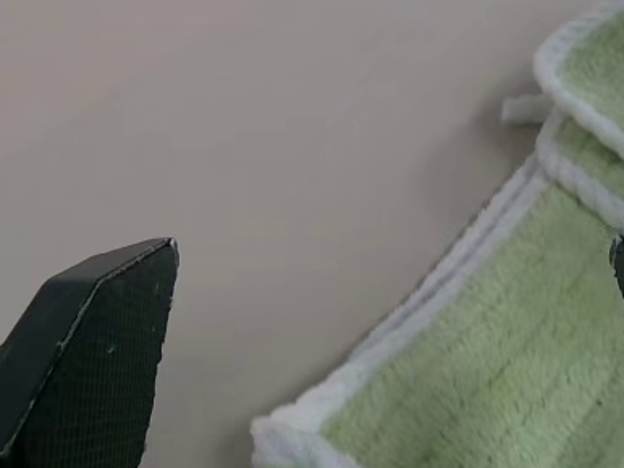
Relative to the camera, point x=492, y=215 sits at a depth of 20 centimetres.
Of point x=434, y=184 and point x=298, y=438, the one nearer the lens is point x=298, y=438.
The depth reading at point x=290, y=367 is 18 centimetres.
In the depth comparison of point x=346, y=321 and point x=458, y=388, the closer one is point x=458, y=388.
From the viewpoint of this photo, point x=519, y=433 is 15 centimetres away.
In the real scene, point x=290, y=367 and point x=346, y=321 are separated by 2 centimetres, point to point.
